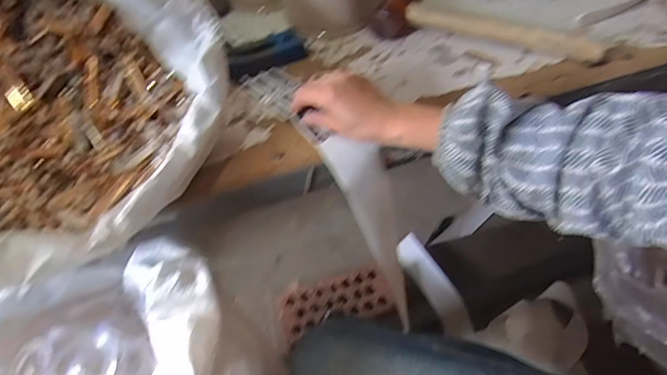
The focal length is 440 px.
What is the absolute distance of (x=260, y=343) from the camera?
39.34 inches

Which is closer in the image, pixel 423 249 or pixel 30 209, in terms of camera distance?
pixel 30 209

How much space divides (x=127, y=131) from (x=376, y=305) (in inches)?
23.29

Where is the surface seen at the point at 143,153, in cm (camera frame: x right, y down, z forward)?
(-19.3, -3.5, 45.6)

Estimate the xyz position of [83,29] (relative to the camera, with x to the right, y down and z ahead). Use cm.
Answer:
(-29.1, -18.5, 52.1)

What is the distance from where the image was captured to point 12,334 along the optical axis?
1.463ft

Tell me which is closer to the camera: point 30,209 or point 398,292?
point 30,209

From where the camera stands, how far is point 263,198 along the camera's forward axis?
19.16 inches

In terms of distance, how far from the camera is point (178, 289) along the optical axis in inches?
17.70

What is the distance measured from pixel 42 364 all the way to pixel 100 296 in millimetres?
79

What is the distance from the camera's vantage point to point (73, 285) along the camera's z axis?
0.48 meters

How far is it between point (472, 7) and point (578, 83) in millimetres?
220

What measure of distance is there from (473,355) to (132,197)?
0.37 meters

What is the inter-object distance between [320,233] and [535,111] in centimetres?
90.2

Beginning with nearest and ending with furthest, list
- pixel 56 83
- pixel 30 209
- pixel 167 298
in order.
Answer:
pixel 30 209
pixel 167 298
pixel 56 83

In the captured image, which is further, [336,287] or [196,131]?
[336,287]

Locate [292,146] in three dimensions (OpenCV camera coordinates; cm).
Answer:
(-4.3, -4.4, 47.3)

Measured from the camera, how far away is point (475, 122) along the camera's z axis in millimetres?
375

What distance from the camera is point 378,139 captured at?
43.7 centimetres

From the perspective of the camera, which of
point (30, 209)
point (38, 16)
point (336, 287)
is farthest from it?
point (336, 287)

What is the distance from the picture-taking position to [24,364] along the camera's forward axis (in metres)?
0.43

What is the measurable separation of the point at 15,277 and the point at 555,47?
0.59 metres

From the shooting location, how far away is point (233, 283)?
117.8 cm
